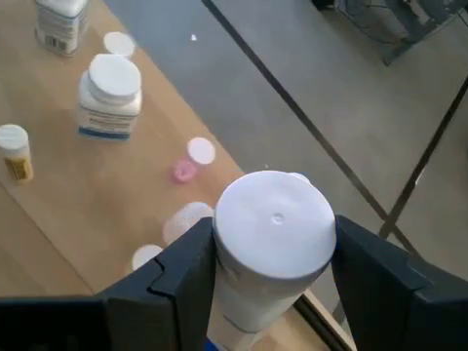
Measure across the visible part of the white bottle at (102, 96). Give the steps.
Real size ≈ 4.7 cm
Edges: (79, 95), (141, 98)
Size in pixels = √((141 − 79)² + (98 − 95)²) = 62 px
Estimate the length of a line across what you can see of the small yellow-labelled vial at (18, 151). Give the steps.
Real size ≈ 1.8 cm
Edges: (4, 158), (28, 147)
Size in pixels = √((28 − 4)² + (158 − 147)²) = 26 px
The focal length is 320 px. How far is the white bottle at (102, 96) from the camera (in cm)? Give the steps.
Depth = focal length × real size ÷ size in pixels = 320 × 4.7 ÷ 62 = 24.3 cm
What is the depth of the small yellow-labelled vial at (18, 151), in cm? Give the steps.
Depth = focal length × real size ÷ size in pixels = 320 × 1.8 ÷ 26 = 22.2 cm
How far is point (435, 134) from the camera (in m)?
2.630
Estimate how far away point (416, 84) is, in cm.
278.4
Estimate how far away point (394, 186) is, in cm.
212.0
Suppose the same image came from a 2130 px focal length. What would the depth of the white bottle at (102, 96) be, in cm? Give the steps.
Depth = focal length × real size ÷ size in pixels = 2130 × 4.7 ÷ 62 = 161.5 cm
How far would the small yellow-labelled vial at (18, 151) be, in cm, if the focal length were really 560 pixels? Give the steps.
Depth = focal length × real size ÷ size in pixels = 560 × 1.8 ÷ 26 = 38.8 cm
